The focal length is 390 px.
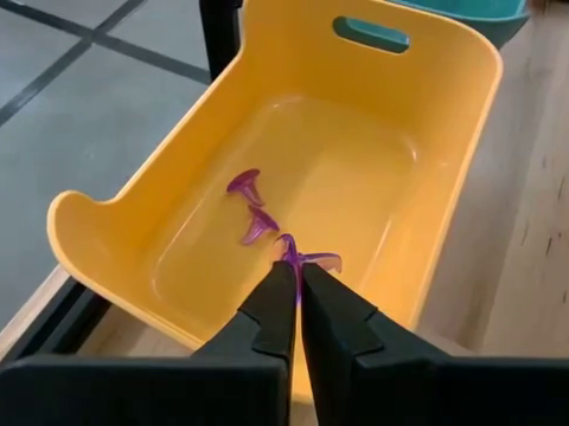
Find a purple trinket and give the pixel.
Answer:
(296, 263)

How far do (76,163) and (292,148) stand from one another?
126.7cm

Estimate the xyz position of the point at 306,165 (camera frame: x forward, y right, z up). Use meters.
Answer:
(0.248, 0.014, 0.031)

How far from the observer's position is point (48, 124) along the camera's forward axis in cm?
137.4

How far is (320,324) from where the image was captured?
0.08 metres

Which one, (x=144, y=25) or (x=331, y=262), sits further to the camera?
(x=144, y=25)

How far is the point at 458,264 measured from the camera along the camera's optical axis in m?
0.22

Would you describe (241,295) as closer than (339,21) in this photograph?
Yes

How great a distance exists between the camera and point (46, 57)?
1565mm

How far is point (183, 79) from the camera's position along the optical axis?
148.6 cm

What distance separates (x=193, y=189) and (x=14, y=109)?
159.2cm

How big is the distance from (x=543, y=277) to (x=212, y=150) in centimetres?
20.1

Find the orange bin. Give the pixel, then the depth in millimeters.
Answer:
[452,178], 160 millimeters

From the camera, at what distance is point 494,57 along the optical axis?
188mm

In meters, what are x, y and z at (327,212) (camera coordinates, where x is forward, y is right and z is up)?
(0.231, 0.026, 0.000)

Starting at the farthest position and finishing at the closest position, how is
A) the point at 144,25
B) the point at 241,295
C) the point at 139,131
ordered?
the point at 144,25 > the point at 139,131 > the point at 241,295

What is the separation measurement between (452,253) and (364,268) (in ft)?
0.17

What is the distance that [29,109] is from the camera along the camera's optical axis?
1.42 meters

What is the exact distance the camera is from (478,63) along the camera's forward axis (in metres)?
0.20
